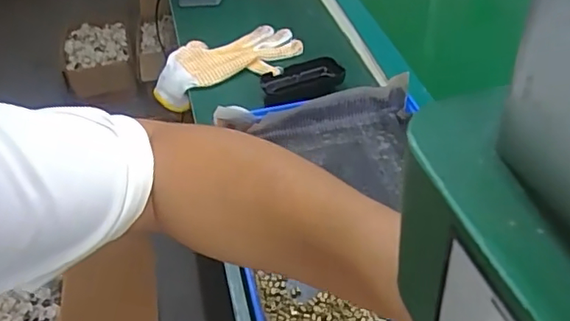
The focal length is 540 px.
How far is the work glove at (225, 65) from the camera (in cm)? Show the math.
Edges: (154, 98), (301, 40)
Physical size ≈ 22.9 cm
Size in pixels = √((301 - 154)² + (98 - 40)²) = 158 px
Distance = focal length · physical size / size in pixels = 540 · 22.9 / 158 = 78.3 cm
